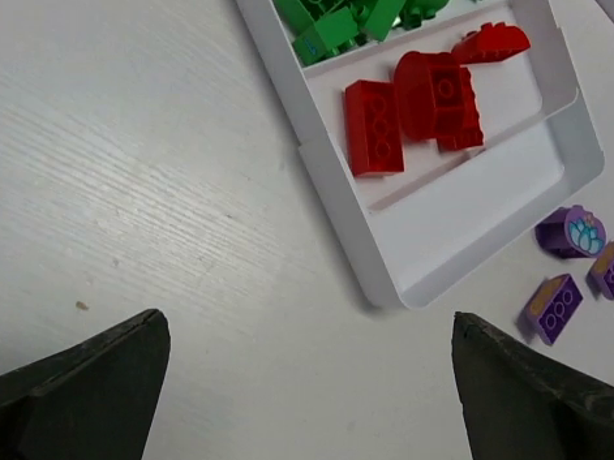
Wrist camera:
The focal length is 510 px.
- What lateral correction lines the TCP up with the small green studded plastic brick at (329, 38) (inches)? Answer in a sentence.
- The arm's lateral step to align the jaws with the small green studded plastic brick at (329, 38) is 0.2 inches to the right.
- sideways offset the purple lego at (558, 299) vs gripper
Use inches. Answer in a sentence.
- The arm's lateral step to align the jaws with the purple lego at (558, 299) is 8.4 inches to the right.
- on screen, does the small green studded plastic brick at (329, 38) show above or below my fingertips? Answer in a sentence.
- The small green studded plastic brick at (329, 38) appears above the fingertips in the 2D image.
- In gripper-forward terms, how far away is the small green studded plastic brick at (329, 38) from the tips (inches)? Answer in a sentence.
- The small green studded plastic brick at (329, 38) lies ahead of the gripper tips, along the gripper axis, by 9.4 inches.
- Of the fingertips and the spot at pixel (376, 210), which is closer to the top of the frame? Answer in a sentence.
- The spot at pixel (376, 210) is closer to the top edge than the fingertips.
